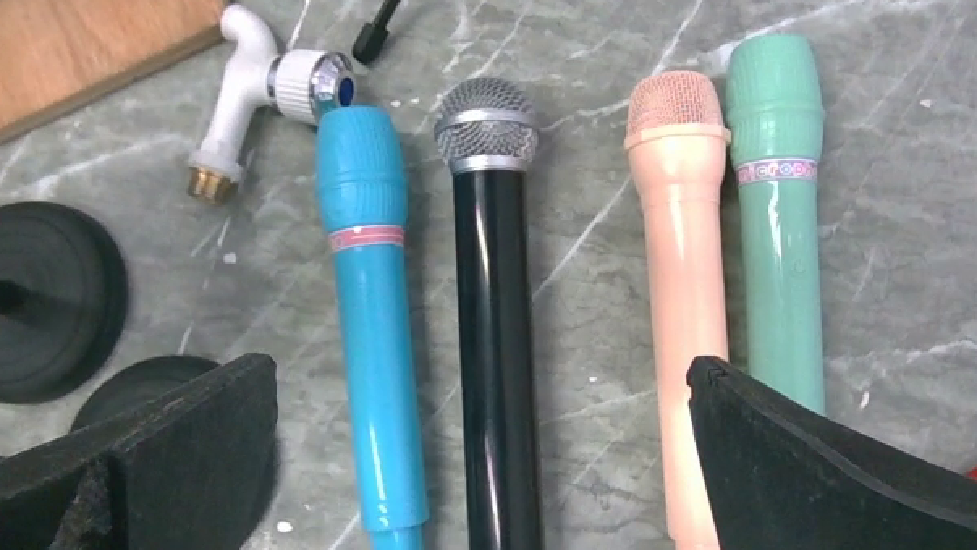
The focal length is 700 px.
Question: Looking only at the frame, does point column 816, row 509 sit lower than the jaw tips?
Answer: Yes

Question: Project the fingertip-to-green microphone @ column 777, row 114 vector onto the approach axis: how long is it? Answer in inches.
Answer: 7.1

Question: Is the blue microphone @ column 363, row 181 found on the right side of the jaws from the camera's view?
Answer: No

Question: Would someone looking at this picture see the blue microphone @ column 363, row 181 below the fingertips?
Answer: No

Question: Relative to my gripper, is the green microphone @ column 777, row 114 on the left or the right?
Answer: right

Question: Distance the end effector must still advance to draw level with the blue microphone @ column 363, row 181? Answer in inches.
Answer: 6.5

